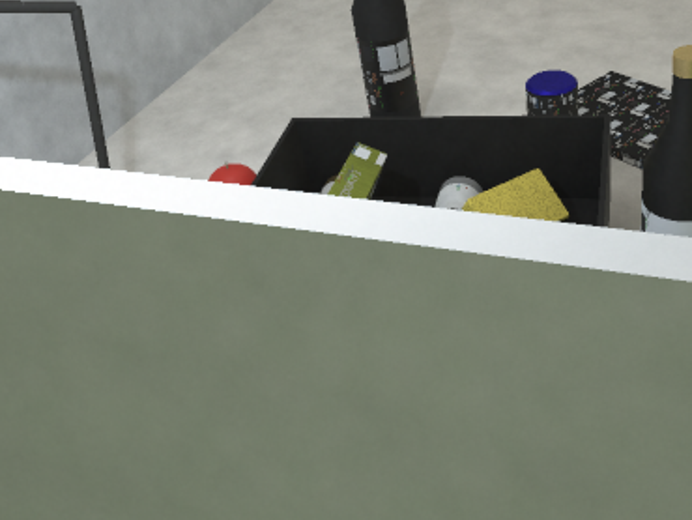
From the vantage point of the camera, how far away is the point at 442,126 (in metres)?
1.077

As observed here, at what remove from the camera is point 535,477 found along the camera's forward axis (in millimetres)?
319

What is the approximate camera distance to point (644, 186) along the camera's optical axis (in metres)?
0.803

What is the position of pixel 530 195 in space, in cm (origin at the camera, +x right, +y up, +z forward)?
(21.4, 7.5, 101.1)

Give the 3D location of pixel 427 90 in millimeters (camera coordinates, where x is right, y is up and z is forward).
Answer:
(130, 270, 1392)

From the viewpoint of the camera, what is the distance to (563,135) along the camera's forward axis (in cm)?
103.9

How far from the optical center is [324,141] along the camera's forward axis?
3.735 ft

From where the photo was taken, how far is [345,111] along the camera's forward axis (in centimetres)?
138.4

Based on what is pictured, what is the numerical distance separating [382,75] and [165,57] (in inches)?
18.85

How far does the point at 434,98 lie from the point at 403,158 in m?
0.283

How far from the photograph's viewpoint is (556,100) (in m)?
1.078

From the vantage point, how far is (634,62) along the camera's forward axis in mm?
1351

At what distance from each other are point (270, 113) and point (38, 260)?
1.082m

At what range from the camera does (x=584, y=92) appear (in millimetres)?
1275

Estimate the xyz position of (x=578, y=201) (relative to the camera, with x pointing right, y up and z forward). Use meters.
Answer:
(0.292, 0.074, 1.086)

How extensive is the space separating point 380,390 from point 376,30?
945 mm
